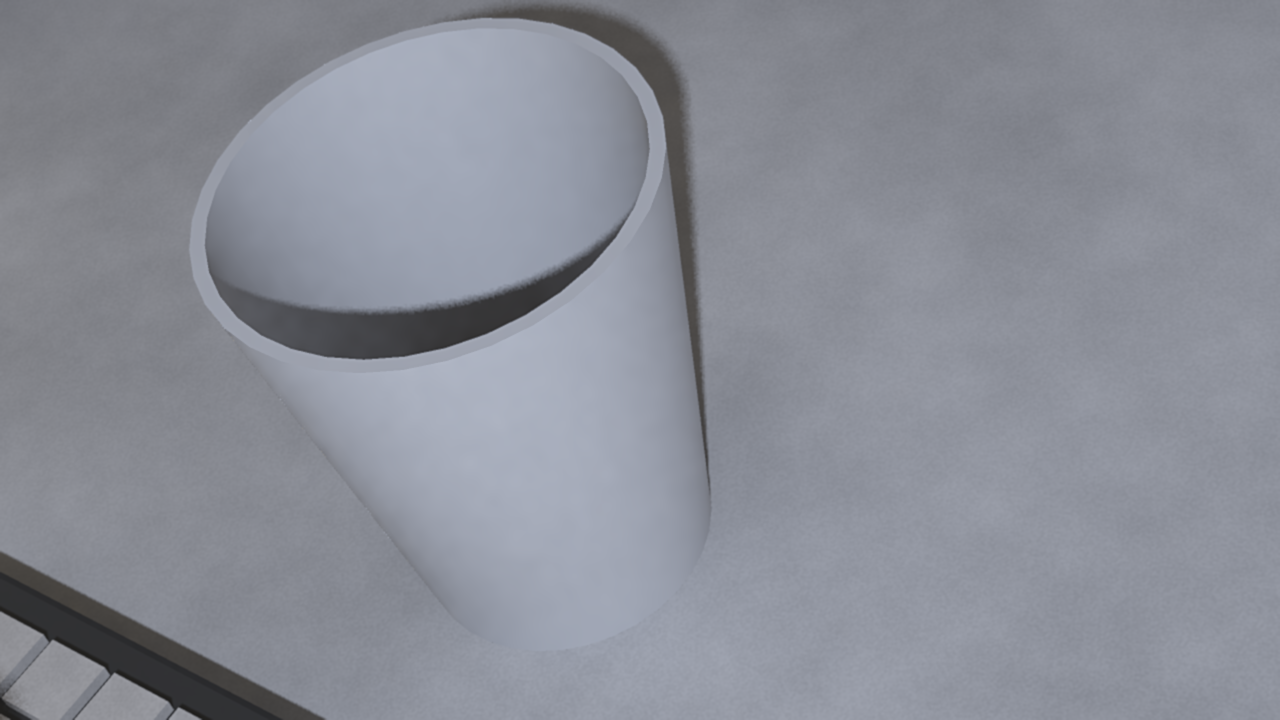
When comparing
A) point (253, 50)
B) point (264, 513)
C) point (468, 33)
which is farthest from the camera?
point (253, 50)

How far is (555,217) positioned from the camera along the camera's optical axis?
475mm

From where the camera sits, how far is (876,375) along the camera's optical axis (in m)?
0.51

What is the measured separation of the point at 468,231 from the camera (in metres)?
0.48

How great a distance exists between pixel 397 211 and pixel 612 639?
98 mm

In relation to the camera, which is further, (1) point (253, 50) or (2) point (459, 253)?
(1) point (253, 50)

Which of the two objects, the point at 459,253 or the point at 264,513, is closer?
the point at 459,253

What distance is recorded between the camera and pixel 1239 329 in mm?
492

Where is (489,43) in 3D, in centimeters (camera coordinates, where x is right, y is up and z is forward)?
(-2.9, 6.2, 44.9)

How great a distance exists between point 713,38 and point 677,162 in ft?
0.15

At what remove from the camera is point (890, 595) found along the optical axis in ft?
1.53

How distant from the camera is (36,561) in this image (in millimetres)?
527

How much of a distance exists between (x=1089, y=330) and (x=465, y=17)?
20.8 cm

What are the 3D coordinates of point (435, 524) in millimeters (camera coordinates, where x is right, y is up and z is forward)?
(-39, -31, 438)

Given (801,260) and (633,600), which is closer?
(633,600)

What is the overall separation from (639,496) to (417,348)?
2.75 inches

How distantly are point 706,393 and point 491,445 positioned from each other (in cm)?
11.0

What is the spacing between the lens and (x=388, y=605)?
19.50 inches

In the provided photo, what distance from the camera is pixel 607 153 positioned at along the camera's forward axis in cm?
45.2

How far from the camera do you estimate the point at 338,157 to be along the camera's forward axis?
0.46 meters

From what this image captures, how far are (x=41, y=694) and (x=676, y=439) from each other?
145 millimetres

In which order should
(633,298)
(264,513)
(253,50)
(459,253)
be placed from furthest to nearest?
(253,50)
(264,513)
(459,253)
(633,298)

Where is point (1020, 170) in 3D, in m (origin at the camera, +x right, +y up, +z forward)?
(0.089, 0.044, 0.537)
